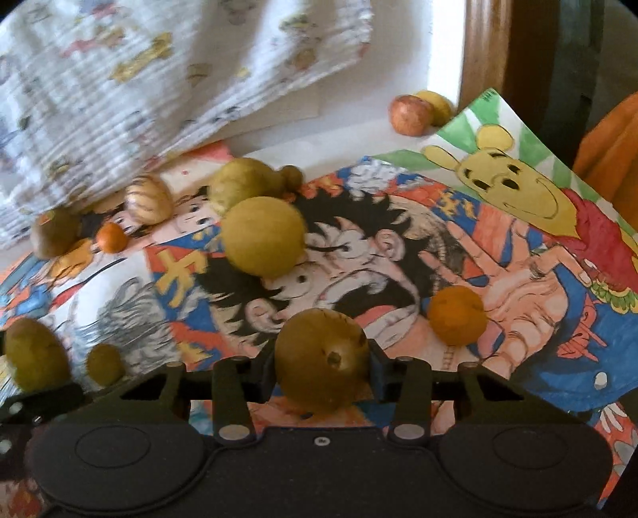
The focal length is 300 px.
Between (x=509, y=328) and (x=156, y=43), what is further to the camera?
(x=156, y=43)

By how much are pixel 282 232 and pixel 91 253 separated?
0.231 metres

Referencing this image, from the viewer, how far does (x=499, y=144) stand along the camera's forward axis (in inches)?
13.28

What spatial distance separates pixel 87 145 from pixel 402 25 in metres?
0.457

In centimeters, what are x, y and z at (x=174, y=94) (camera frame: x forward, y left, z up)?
(24.1, 15.4, 18.8)

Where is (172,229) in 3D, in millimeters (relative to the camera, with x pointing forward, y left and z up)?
(264, 147, 44)

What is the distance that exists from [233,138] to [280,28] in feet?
0.510

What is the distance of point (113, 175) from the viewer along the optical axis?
26.4 centimetres

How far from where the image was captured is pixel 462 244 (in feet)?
0.720

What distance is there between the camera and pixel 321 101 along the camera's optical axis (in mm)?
367

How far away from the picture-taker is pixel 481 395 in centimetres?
6.6

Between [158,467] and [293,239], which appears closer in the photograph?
[158,467]

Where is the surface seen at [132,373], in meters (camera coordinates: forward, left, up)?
(0.162, 0.126, -0.066)

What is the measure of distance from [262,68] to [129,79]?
14.9cm

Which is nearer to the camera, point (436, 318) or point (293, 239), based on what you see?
point (436, 318)

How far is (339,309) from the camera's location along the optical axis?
0.196 m

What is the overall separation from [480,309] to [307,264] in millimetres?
126

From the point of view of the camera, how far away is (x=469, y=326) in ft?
0.516

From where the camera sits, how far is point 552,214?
25.6cm

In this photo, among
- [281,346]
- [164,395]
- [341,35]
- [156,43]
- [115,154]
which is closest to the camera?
[164,395]

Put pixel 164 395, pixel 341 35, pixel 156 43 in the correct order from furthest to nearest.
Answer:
pixel 341 35 → pixel 156 43 → pixel 164 395

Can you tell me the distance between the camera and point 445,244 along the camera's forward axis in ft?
0.740

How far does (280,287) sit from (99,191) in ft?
0.848
